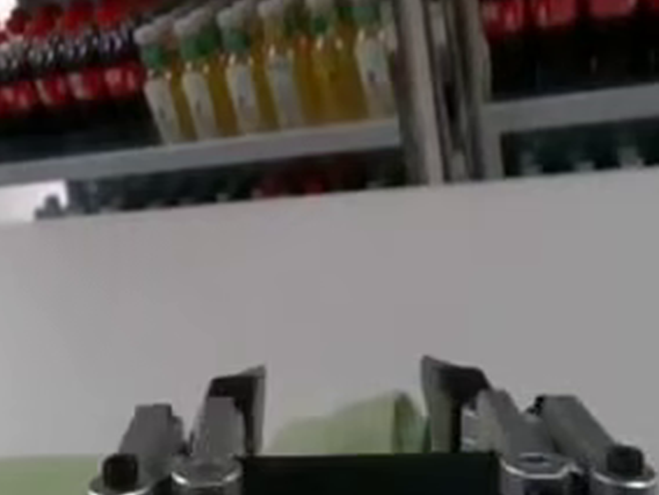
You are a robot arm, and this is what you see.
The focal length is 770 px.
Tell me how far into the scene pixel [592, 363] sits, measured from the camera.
39.1 cm.
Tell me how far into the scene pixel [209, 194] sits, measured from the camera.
146.3 cm.
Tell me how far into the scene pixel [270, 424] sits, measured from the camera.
40.1 cm.
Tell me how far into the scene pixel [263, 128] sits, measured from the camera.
120.0 cm.
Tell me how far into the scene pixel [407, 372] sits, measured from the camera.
41.6 cm.
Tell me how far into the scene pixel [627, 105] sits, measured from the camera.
100.5 cm.
